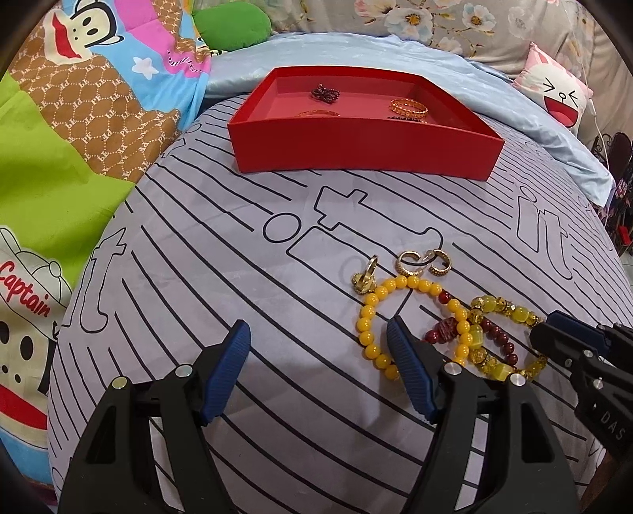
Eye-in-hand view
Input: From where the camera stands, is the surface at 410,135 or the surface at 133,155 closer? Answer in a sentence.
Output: Of the surface at 410,135 and the surface at 133,155, the one in front from the camera's view is the surface at 410,135.
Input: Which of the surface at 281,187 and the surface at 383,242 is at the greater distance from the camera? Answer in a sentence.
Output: Comparing the surface at 281,187 with the surface at 383,242, the object at greater depth is the surface at 281,187.
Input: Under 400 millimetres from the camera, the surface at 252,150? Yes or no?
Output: yes
